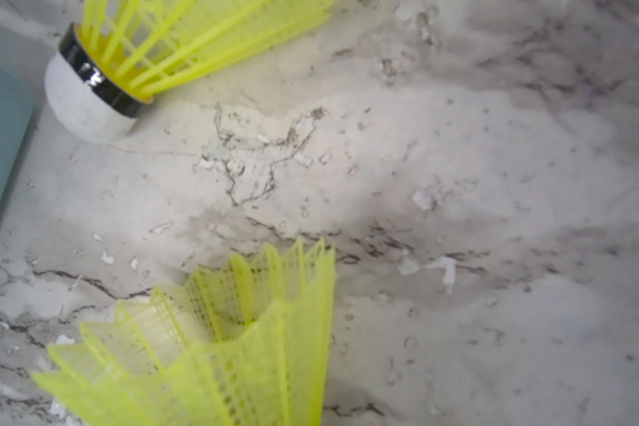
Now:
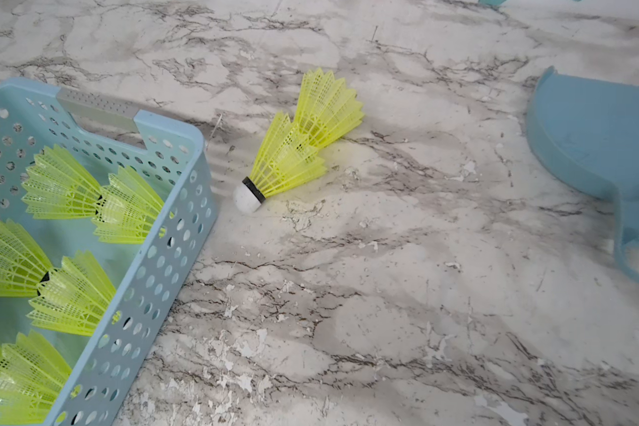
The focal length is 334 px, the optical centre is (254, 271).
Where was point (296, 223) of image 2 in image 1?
[236, 180]
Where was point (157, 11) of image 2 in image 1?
out of view
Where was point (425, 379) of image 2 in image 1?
out of view
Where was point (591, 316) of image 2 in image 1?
out of view
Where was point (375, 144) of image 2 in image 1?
out of view
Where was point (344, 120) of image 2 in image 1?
out of view
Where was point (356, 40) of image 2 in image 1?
out of view
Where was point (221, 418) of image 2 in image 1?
out of view
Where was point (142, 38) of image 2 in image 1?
out of view
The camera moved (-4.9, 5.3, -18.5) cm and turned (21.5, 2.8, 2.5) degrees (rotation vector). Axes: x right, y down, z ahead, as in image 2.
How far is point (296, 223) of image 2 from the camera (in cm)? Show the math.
Match in image 1: (236, 180)
Lens distortion: small
With the camera's turn undone = (236, 180) rotated by (-21.5, -2.8, -2.5) degrees = (219, 309)
Shift in y = 309 - 223 = 86 px
Pixels from centre = 309 - 271 = 38 px
Depth = (focal length × move down - pixels from centre × move ahead) / shift = (334 × 5.3 - 38 × (-18.5)) / 86 = (1770.2 - (-703)) / 86 = 2473.2 / 86 = 28.8 cm
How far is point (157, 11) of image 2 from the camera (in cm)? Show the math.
Match in image 1: out of view, so can't triangulate
Depth ≈ 43.1 cm
